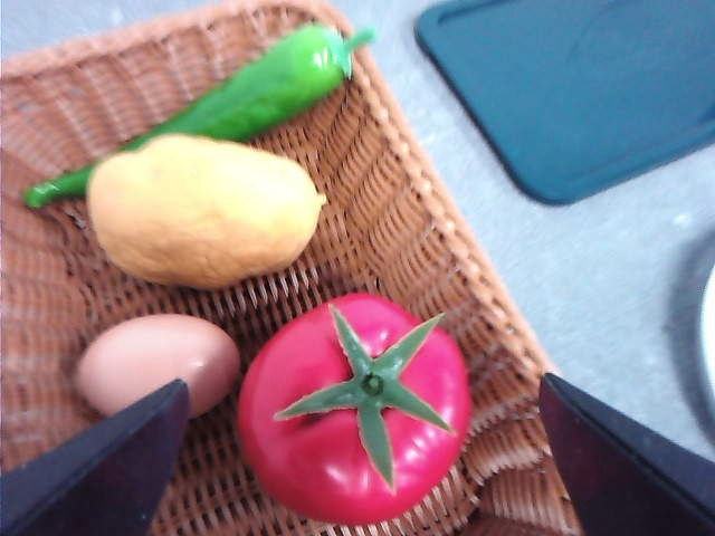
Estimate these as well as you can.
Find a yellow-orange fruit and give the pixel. x=202, y=213
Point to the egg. x=158, y=362
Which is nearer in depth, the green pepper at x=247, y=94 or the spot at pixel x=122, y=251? the spot at pixel x=122, y=251
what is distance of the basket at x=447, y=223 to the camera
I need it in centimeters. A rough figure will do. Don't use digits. twenty-one centimetres
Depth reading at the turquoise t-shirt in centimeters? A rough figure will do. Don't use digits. not in view
